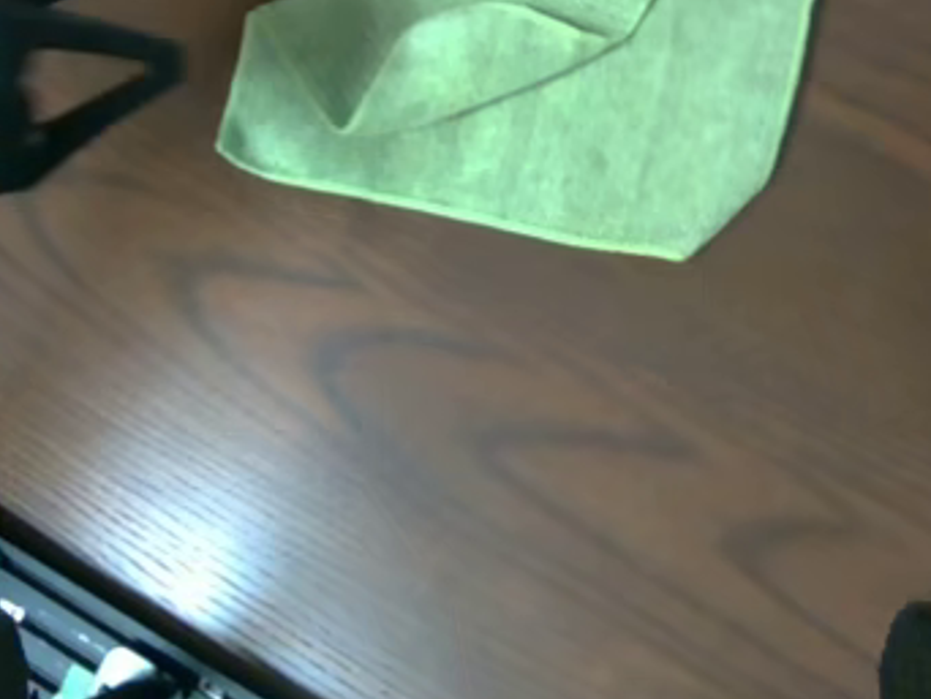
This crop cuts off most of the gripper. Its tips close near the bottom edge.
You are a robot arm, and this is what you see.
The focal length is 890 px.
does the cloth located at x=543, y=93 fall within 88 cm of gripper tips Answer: yes
